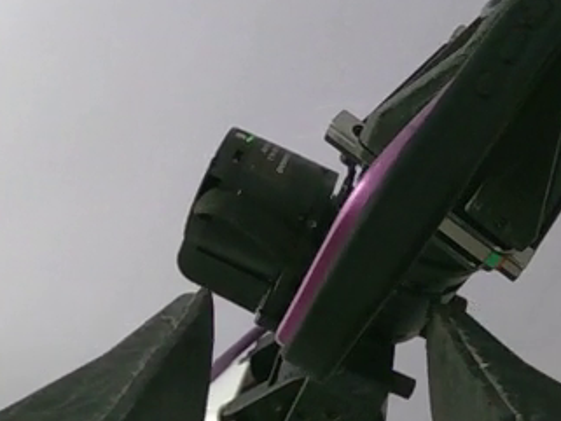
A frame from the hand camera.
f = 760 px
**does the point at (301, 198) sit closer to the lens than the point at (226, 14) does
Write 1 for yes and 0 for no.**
1

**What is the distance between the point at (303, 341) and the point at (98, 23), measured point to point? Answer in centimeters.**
Straight line: 60.8 centimeters.

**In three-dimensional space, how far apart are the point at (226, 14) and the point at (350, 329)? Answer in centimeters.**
My estimate is 58.8 centimeters.

